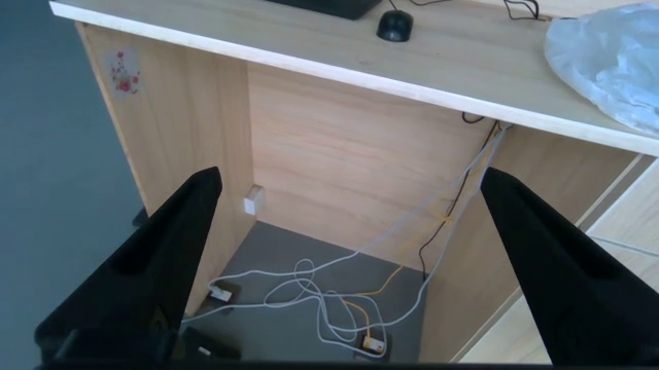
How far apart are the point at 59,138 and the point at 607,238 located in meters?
2.017

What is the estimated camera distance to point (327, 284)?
1.210 m

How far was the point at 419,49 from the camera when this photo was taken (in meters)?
0.456

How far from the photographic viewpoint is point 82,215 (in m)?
1.367

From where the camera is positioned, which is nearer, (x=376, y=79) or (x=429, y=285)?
(x=376, y=79)

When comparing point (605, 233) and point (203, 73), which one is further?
point (203, 73)

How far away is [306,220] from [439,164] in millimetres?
545

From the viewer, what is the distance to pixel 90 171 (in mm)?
1486

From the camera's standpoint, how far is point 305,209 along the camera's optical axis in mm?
1230

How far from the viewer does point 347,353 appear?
3.487 feet

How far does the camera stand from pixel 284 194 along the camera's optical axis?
121.0cm

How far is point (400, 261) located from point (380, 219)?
22.7 cm

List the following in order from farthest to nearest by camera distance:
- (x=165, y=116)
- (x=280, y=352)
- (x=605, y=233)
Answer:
(x=280, y=352)
(x=165, y=116)
(x=605, y=233)

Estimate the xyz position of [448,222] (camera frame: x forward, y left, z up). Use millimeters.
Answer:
(1051, -380, -103)

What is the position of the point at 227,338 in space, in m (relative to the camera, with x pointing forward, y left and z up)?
(1.085, 0.321, -0.482)

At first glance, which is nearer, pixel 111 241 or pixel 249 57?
pixel 249 57

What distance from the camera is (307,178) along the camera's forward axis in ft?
3.677

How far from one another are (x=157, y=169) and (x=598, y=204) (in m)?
0.776

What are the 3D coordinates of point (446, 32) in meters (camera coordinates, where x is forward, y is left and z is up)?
(0.529, -0.189, 0.249)

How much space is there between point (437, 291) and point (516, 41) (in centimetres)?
77.5

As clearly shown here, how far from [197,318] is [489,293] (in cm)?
91.1

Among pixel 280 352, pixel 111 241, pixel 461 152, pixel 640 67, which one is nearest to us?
pixel 640 67

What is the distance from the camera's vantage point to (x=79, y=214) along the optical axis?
137.0cm
